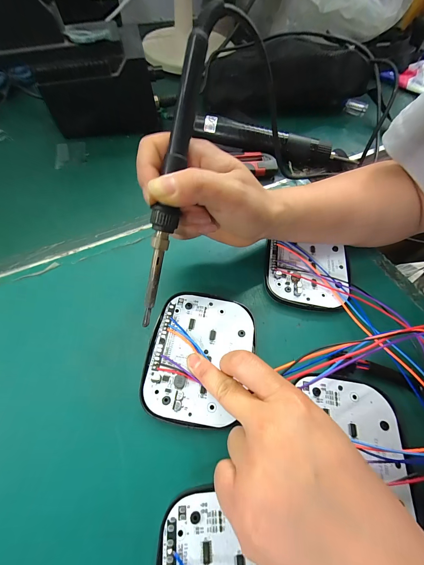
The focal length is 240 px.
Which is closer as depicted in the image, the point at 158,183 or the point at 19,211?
the point at 158,183

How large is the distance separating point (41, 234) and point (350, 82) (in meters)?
0.61

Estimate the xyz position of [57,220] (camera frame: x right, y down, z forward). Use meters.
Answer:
(-0.288, -0.115, 0.448)

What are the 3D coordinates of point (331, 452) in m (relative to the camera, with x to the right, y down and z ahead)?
(0.062, 0.088, 0.124)

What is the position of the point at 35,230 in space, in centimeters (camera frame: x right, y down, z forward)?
(-33.1, -9.8, 45.0)

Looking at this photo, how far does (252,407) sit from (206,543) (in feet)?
0.30

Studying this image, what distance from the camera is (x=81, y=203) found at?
42.8 cm

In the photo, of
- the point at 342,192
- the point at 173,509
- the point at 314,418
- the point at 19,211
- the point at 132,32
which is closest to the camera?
the point at 314,418

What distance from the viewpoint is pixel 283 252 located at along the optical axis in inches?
10.43

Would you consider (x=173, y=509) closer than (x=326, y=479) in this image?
No

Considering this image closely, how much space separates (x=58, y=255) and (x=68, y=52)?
9.90 inches

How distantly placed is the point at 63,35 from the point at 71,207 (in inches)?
9.04

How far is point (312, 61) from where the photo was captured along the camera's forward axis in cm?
36.5

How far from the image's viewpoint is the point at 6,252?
17.77 inches

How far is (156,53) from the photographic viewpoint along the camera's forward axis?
0.47 metres

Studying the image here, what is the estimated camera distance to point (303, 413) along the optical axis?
0.13 meters

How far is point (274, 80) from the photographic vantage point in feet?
1.21

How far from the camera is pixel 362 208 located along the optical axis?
232 mm

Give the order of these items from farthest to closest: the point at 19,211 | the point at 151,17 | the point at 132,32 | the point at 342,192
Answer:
the point at 151,17, the point at 19,211, the point at 132,32, the point at 342,192

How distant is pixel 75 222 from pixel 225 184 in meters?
0.41

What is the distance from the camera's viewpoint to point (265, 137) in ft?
1.11

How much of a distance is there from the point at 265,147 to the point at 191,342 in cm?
28.9
